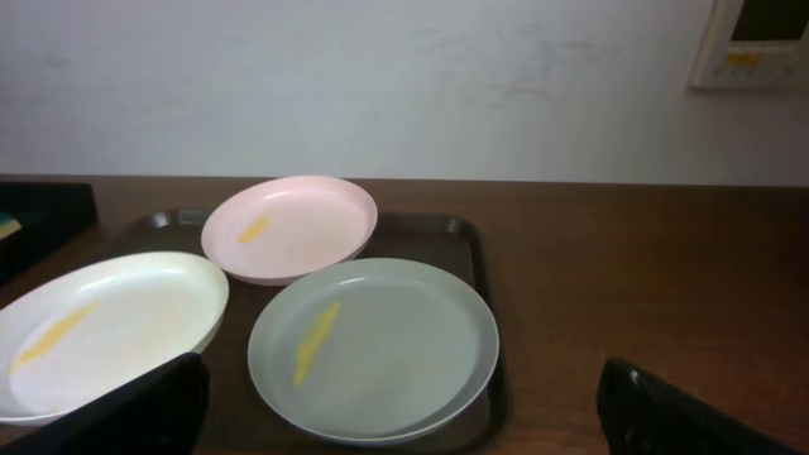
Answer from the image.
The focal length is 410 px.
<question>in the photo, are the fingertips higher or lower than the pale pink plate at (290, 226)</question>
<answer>lower</answer>
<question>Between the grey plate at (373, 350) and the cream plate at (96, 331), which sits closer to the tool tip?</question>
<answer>grey plate</answer>
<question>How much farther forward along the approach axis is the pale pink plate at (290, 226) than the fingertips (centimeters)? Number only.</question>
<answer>35.9</answer>
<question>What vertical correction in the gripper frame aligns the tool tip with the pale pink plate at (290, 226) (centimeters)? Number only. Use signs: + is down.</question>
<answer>12.7</answer>
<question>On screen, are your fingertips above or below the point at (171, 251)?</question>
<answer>below</answer>
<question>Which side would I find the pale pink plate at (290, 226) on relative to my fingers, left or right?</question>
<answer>left</answer>
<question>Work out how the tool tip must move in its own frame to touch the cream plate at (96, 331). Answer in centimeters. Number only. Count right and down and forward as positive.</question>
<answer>[-26.0, 15.4, 20.3]</answer>
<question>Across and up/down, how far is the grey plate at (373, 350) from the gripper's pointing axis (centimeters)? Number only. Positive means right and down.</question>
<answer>[-2.3, 15.2]</answer>
